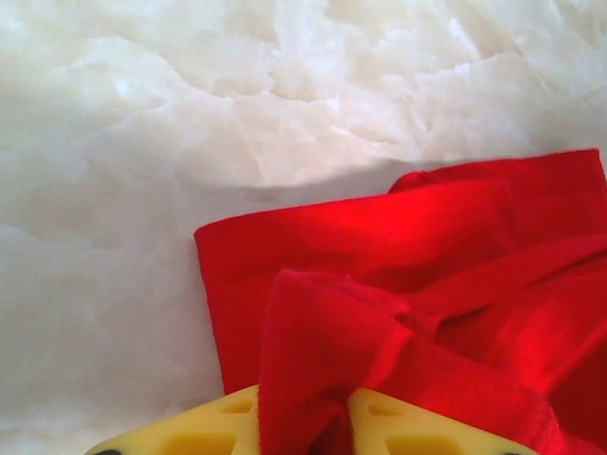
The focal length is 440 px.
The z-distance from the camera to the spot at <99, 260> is 5.4 inches.
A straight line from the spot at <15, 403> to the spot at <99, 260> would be 1.8 inches long.
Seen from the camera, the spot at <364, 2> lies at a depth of 8.2 inches.
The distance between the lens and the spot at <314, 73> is 7.3 inches.
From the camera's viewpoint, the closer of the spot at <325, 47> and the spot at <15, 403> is the spot at <15, 403>.
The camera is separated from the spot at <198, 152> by 6.2 inches.
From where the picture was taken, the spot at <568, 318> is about 5.0 inches away.
